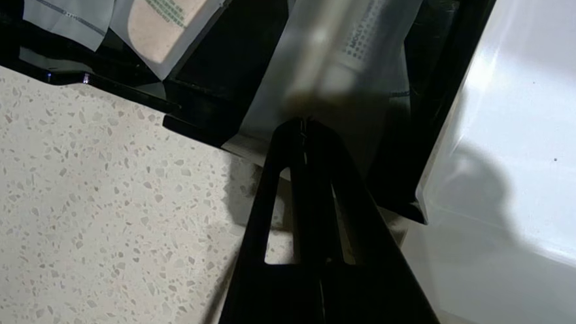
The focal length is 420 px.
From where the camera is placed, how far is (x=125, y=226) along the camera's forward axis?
22.2 centimetres

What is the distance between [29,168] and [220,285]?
0.122 meters

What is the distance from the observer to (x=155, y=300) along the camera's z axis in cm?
22.9

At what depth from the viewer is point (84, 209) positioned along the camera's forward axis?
0.225m

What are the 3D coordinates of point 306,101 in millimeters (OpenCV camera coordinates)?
(5, -18, 124)

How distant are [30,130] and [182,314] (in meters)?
0.126

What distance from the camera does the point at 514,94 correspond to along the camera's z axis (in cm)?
22.9

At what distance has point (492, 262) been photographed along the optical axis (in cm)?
20.8

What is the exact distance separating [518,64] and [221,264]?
18.8cm

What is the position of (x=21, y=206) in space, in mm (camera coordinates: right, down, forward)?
(-150, 25, 236)

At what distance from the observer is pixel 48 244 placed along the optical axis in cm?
23.8

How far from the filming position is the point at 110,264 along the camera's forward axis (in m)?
0.231

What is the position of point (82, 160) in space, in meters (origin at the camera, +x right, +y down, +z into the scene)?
(-0.106, -0.001, 0.218)

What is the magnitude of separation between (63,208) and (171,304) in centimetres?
7.8

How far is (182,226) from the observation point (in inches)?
8.40

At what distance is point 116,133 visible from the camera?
0.208 meters

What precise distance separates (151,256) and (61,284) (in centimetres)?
6.5

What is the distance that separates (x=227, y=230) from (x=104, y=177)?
71 mm
